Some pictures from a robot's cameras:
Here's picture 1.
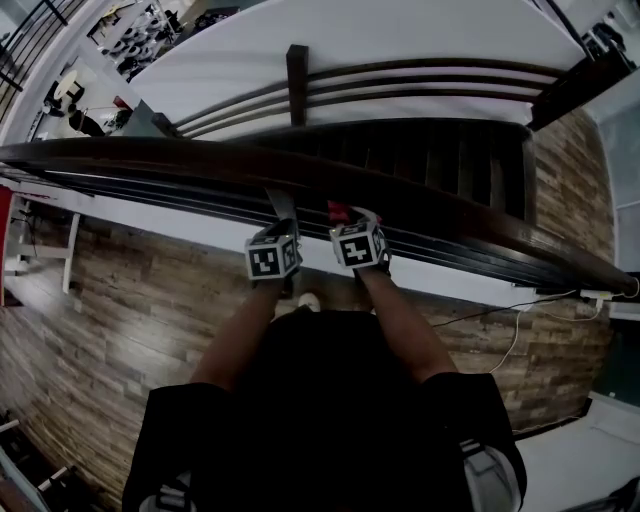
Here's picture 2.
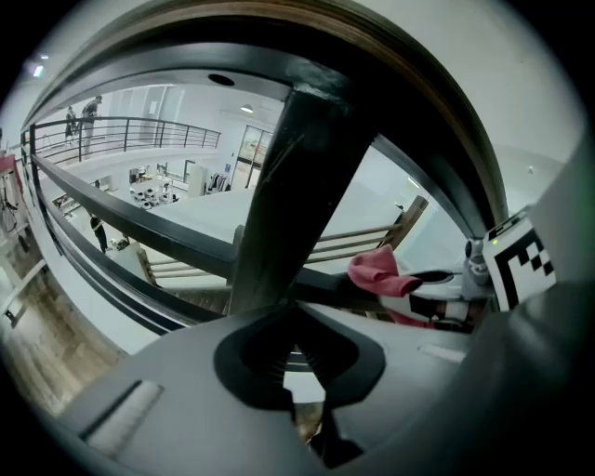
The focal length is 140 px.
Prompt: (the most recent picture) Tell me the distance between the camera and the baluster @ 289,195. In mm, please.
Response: 82mm

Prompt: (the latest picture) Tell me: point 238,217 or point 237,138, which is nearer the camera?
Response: Point 238,217

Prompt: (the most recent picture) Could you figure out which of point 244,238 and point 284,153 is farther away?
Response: Point 244,238

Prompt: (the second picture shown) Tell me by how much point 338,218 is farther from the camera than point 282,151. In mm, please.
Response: 1436mm

